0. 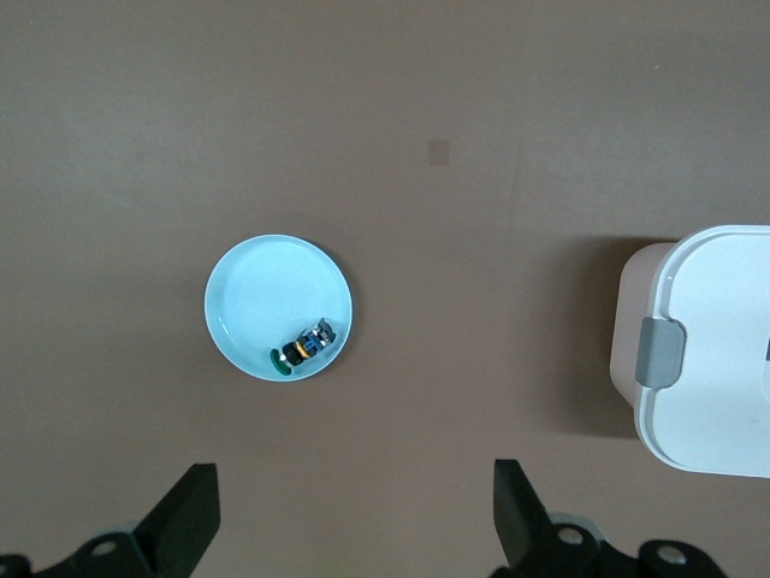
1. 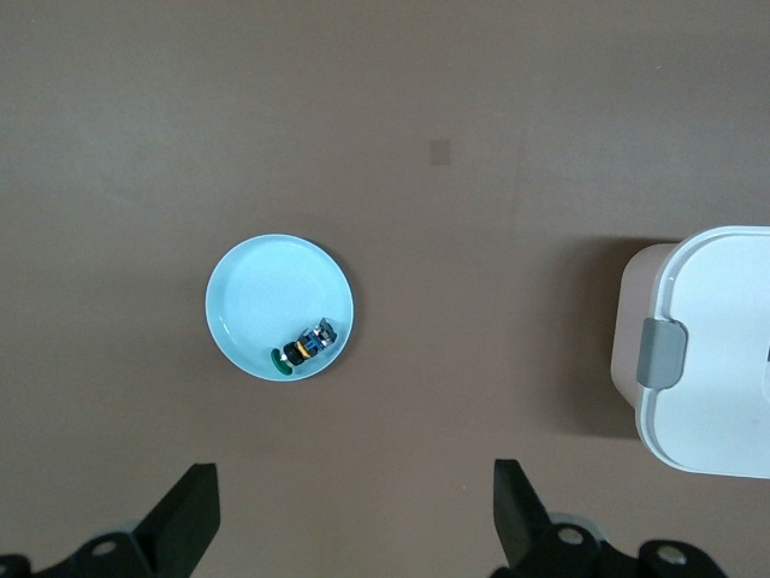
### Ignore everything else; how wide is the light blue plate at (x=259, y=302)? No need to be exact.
19 cm

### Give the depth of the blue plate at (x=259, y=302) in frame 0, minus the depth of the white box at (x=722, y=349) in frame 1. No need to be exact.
17 cm

